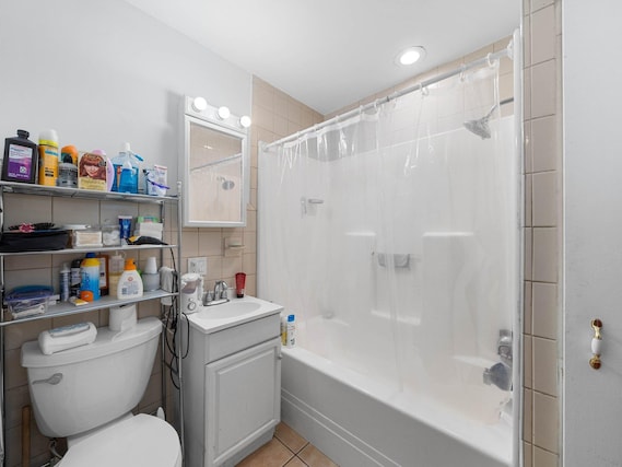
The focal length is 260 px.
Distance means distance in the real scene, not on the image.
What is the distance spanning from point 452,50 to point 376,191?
43.7 inches

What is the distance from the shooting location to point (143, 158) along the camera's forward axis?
4.37 feet

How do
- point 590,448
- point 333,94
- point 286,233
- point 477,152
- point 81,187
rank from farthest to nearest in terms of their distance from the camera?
point 333,94 → point 286,233 → point 477,152 → point 81,187 → point 590,448

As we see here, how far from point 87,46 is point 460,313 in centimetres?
211

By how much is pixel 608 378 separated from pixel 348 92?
2127mm

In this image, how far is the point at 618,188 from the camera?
67cm

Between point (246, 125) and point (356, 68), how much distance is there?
0.87 metres

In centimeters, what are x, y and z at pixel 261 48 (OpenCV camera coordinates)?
(-31, -115, 161)

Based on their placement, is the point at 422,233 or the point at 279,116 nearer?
the point at 422,233

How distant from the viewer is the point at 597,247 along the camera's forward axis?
699 millimetres

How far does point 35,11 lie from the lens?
3.40ft

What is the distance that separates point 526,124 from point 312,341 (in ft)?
4.98

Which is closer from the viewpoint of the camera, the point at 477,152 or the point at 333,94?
the point at 477,152

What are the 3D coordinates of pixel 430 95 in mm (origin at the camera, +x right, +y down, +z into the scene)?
(553, -642, 1218)

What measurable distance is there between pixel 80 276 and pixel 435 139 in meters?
1.68

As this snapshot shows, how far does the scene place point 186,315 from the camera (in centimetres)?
130

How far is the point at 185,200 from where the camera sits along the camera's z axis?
1440 mm

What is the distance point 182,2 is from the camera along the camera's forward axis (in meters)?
1.29

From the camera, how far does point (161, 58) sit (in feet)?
4.60

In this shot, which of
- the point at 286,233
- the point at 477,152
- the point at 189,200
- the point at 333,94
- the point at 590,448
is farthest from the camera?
the point at 333,94

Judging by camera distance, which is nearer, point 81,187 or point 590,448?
point 590,448

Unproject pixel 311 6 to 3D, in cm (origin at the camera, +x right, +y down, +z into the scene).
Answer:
(0, -114, 130)

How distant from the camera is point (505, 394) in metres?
1.15
